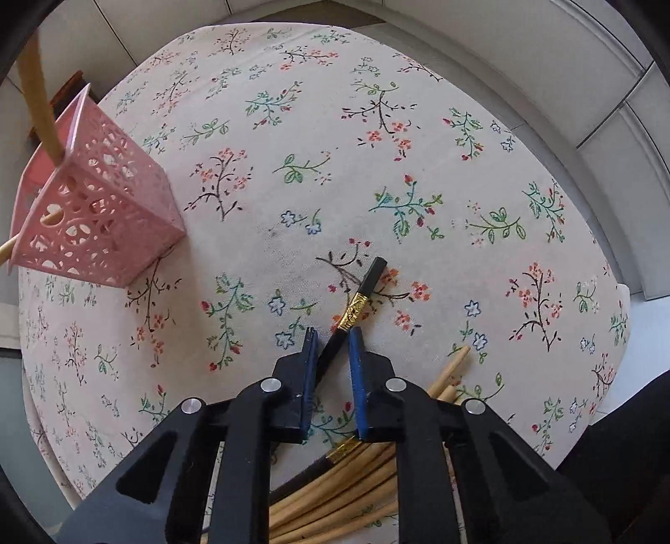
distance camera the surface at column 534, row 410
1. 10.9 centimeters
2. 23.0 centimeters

1

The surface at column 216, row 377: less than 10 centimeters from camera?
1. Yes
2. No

2

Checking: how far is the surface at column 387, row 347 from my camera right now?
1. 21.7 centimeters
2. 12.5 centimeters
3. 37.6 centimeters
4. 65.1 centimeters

2

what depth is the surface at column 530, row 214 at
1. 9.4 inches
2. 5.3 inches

2

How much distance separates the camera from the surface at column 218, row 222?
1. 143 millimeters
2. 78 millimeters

1

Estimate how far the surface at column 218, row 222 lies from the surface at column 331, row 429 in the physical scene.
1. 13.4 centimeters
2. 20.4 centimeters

1

